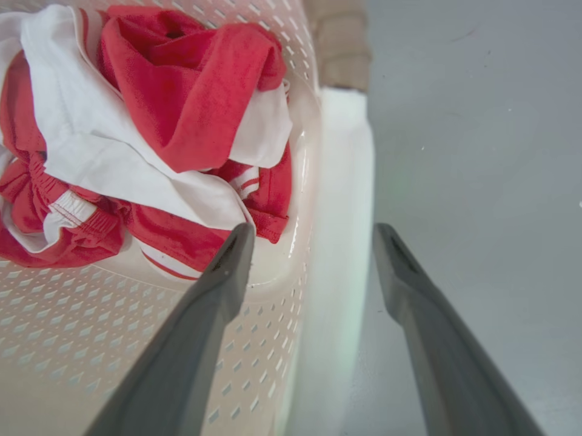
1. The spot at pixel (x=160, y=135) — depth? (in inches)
5.8
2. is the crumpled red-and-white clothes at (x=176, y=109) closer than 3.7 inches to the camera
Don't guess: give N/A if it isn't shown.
Nope
